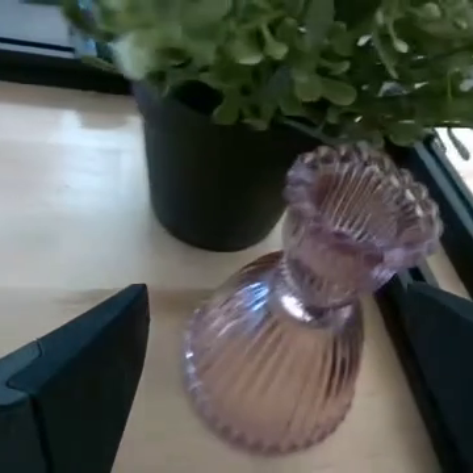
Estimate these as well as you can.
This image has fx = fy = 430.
Prompt: Check: the plant pot at (210, 171) lies to the left of the end effector? Write 1 for yes and 0 for no.
Response: 1

Prompt: gripper pushed 100 mm where it points... still short of the plant pot at (210, 171)? Write 1 for yes and 0 for no.
Response: 0

Prompt: Based on the wrist camera, what up or down move of the end effector aligns it with the plant pot at (210, 171), in mm? Digits only. Positive means down.
Response: -21

